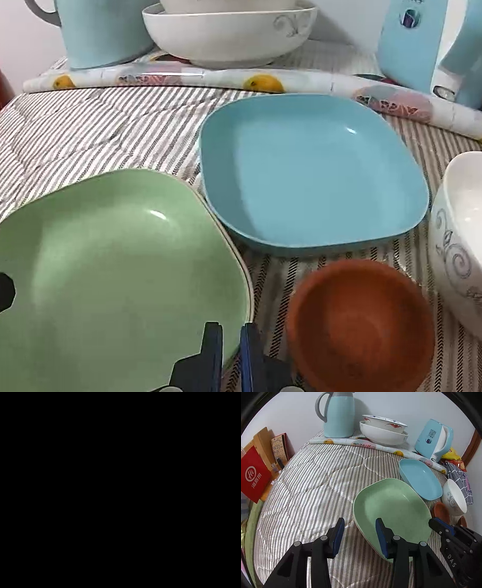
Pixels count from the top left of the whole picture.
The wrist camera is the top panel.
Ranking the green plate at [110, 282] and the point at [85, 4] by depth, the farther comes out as the point at [85, 4].
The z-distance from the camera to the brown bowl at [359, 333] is fourteen centimetres.
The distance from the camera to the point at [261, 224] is nineteen centimetres.
